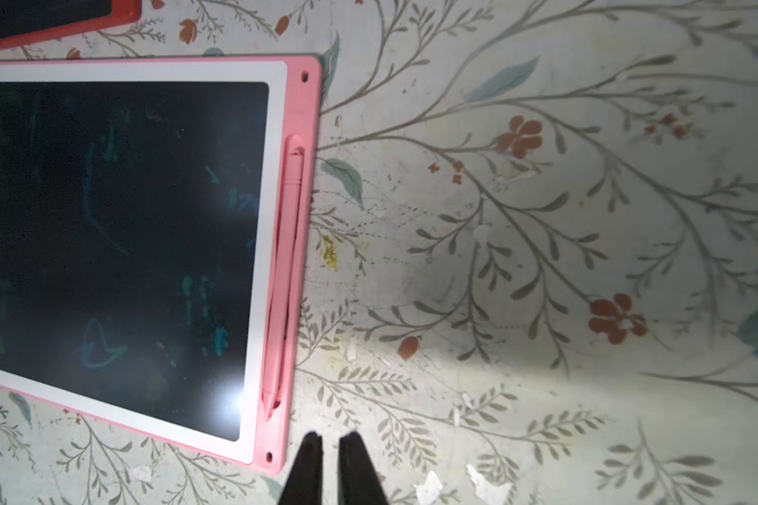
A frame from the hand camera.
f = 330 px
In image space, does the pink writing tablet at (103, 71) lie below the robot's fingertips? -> No.
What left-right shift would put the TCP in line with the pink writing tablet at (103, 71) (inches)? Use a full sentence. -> The lateral offset of the pink writing tablet at (103, 71) from the gripper fingertips is 5.0in to the left.
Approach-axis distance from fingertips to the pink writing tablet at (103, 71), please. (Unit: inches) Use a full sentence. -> The along-axis distance from the fingertips to the pink writing tablet at (103, 71) works out to 5.5in.
